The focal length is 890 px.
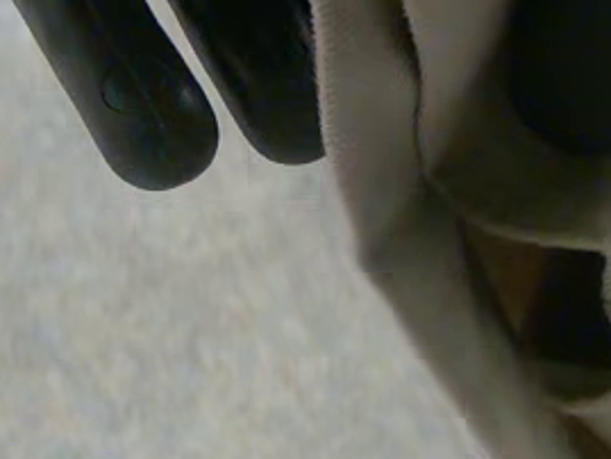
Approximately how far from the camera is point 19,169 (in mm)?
688

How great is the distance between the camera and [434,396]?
2.474 feet

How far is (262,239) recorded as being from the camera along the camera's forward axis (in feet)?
2.371

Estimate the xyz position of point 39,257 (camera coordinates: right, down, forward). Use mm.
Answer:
(-197, 20, 692)

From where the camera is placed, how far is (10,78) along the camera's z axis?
26.96 inches

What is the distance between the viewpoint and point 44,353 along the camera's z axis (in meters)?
0.693

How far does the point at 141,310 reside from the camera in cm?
70.6

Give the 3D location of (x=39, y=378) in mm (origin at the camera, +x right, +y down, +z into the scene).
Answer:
(-195, 109, 693)

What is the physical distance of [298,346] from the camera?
0.729 m

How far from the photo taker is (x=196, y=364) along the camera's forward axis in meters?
0.714

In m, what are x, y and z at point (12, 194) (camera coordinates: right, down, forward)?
(-0.216, -0.027, 0.687)

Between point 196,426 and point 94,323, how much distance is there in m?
0.112

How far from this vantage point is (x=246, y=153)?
0.719 metres

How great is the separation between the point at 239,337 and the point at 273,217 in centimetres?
9.9

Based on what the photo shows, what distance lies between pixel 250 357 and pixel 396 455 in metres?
0.147
